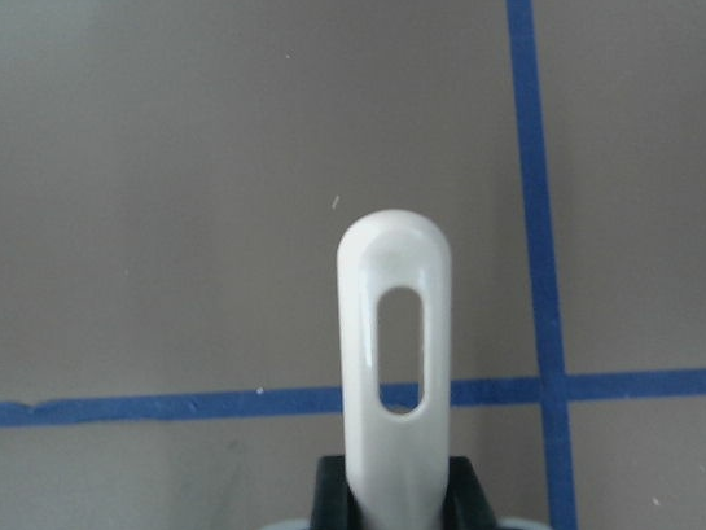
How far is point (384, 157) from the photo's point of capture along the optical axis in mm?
232

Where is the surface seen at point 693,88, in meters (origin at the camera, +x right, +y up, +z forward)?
(0.130, 0.067, 0.232)

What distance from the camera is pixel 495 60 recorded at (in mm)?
235

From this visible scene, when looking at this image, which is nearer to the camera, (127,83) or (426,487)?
(426,487)

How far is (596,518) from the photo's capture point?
0.218 metres

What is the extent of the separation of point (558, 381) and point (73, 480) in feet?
0.610

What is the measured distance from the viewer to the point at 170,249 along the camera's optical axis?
0.758ft

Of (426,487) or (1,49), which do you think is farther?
(1,49)

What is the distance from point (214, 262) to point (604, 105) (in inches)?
6.33

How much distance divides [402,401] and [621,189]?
0.115 m

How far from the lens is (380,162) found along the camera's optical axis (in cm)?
23.2

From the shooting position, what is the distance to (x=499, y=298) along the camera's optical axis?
226mm

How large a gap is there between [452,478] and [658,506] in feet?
0.395

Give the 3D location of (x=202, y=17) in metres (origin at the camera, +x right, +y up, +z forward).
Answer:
(-0.059, 0.097, 0.239)

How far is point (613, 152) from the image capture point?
0.230 meters

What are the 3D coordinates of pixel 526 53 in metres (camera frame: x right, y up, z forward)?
(0.067, 0.081, 0.234)

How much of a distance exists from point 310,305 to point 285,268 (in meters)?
0.017

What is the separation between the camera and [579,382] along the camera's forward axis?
0.731 feet

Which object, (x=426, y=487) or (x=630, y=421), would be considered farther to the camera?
(x=630, y=421)

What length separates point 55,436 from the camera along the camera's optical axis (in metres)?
0.226

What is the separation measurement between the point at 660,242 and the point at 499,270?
0.061m
